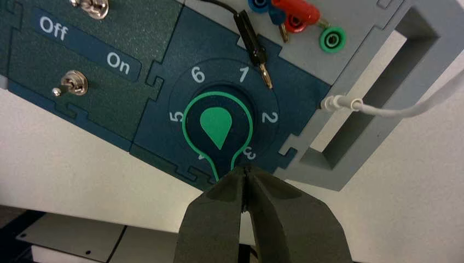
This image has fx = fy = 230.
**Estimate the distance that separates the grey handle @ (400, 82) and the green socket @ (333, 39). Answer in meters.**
Approximately 0.047m.

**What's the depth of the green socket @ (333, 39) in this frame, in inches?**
Approximately 5.1in.

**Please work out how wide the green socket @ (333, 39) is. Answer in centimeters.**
Approximately 1.4cm.

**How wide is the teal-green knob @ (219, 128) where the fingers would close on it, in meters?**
Approximately 0.042m.

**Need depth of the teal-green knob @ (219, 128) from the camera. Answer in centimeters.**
Approximately 13.5cm.

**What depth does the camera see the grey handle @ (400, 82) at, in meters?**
Approximately 0.134m.

